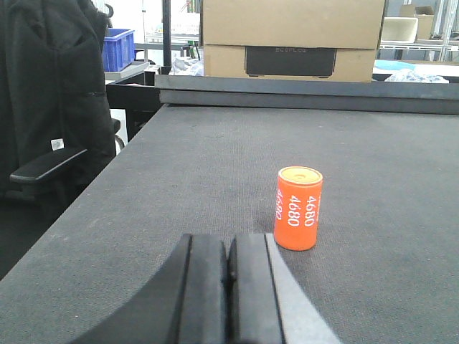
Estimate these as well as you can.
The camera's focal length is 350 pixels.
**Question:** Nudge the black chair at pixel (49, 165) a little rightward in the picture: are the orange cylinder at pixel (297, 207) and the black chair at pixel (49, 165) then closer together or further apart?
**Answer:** closer together

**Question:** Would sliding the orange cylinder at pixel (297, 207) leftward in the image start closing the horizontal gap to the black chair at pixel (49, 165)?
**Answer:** yes

